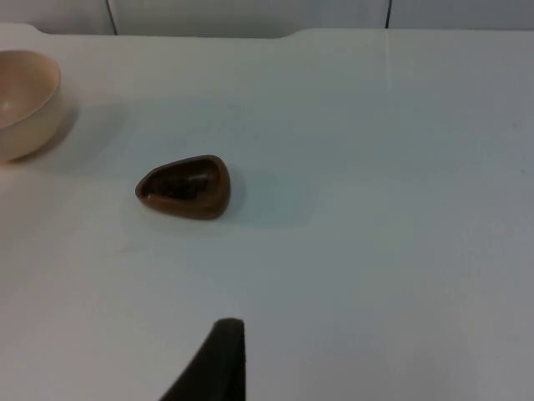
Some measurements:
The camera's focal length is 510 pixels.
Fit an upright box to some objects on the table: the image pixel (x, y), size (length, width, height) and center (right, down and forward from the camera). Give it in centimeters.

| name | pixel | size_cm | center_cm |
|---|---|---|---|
| brown wooden bowl | [197, 187] | [9.1, 5.9, 3.6] | [-8.1, -1.1, 51.3] |

